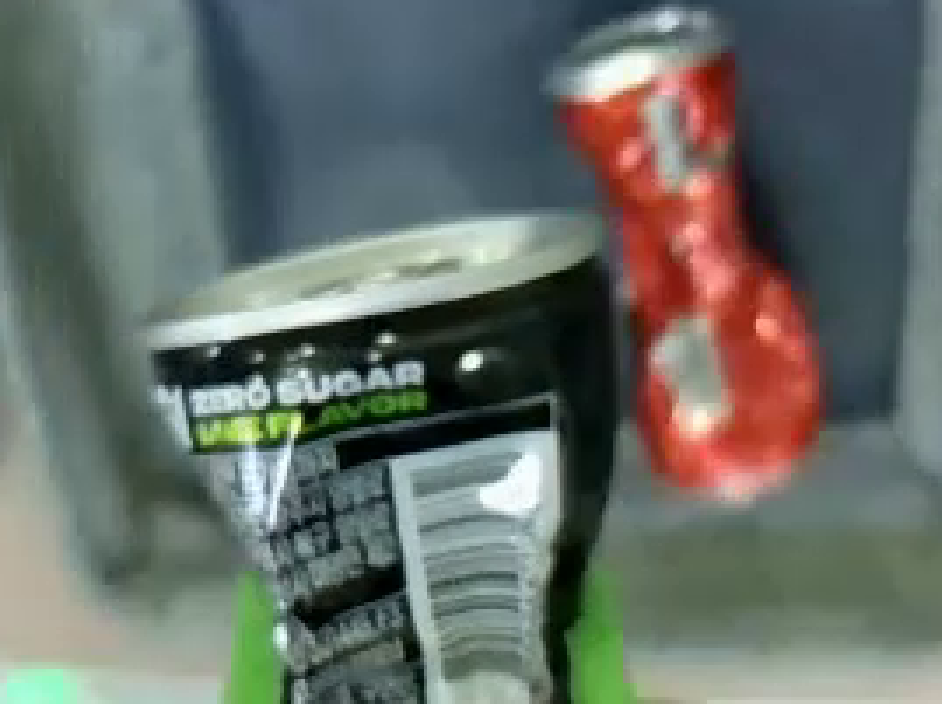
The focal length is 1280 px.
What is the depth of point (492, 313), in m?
0.12
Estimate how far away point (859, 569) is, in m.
0.36
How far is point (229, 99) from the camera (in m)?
0.37
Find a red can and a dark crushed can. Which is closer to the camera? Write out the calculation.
Red can: at (730, 359), depth: about 33.5 cm
Dark crushed can: at (393, 404), depth: about 11.9 cm
Comparison: 11.9 < 33.5
Closer to the camera: dark crushed can
